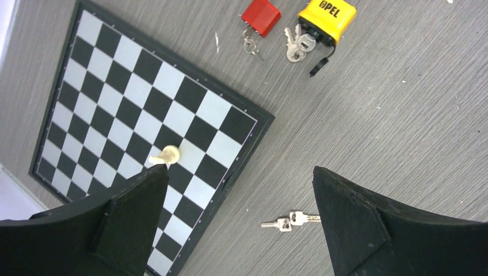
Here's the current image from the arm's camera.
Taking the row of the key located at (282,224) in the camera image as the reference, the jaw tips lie above it.
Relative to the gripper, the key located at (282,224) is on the right.
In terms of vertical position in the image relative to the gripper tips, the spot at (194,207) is further down.
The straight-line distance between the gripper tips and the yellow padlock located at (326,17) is 18.6cm.
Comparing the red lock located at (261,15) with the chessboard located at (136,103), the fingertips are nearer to the red lock.
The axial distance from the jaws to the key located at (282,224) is 4.0cm.
